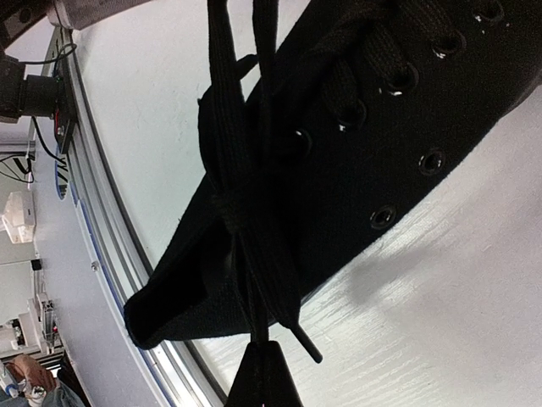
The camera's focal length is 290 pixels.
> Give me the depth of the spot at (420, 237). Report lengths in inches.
4.1
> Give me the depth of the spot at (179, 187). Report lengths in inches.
7.8
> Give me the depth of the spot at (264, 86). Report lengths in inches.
2.9
